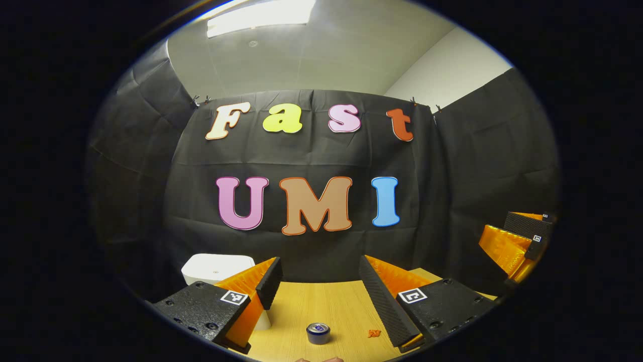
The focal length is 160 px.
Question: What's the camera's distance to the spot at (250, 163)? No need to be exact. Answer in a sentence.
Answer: It's roughly 74 centimetres from the lens.

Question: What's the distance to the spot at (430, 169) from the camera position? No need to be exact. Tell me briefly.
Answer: Roughly 70 centimetres from the viewpoint.

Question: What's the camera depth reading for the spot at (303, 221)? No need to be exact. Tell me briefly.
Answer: Around 70 centimetres.

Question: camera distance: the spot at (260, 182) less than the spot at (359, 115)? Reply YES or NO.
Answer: YES.

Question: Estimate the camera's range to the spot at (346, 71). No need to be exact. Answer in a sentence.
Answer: I'd estimate 168 centimetres.

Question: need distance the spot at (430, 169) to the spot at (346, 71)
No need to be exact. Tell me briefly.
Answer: About 195 centimetres apart.

